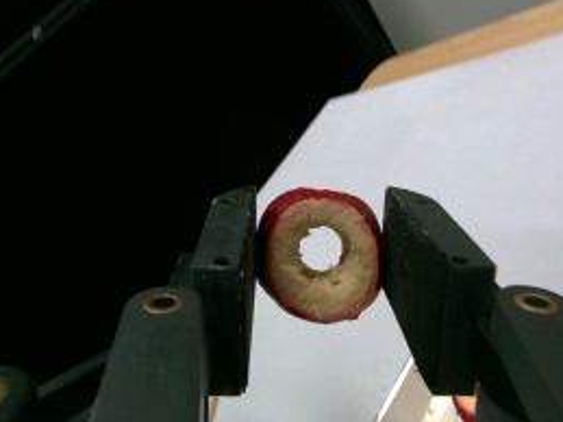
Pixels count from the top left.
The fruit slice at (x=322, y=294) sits 8.5 centimetres from the camera.
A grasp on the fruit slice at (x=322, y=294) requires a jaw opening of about 2.2 centimetres.
